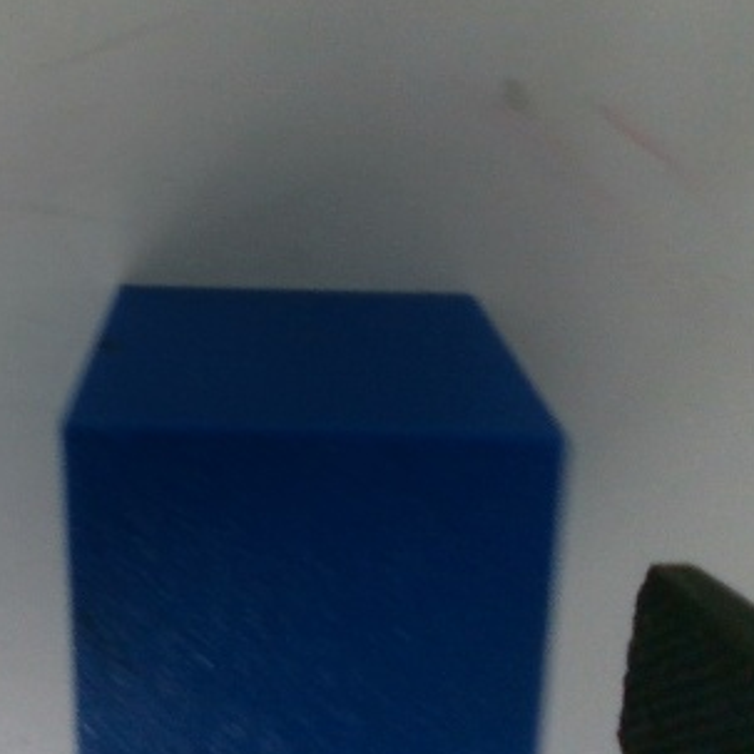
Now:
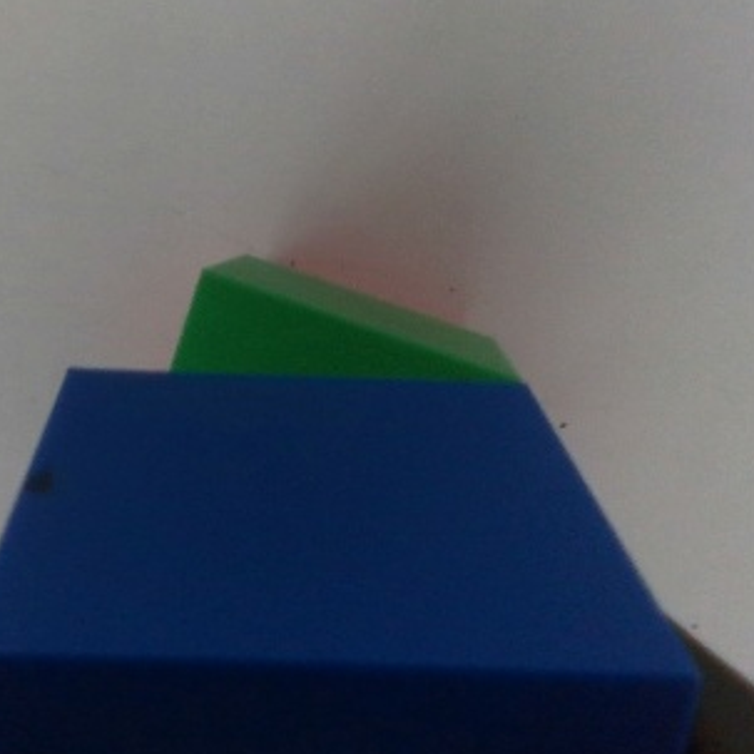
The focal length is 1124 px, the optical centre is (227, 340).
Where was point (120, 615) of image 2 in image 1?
on the gripper
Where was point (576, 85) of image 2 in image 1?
out of view
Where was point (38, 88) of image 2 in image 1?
out of view
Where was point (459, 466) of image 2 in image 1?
on the gripper
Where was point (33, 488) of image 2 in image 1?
on the gripper
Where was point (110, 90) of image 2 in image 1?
out of view
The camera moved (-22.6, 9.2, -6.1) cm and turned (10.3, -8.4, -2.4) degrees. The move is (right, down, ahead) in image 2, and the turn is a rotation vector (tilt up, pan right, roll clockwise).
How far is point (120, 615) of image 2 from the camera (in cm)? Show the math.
Match in image 1: it moves with the camera, so can't triangulate
Depth ≈ 9.0 cm
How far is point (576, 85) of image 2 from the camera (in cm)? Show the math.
Match in image 1: out of view, so can't triangulate
Depth ≈ 23.8 cm
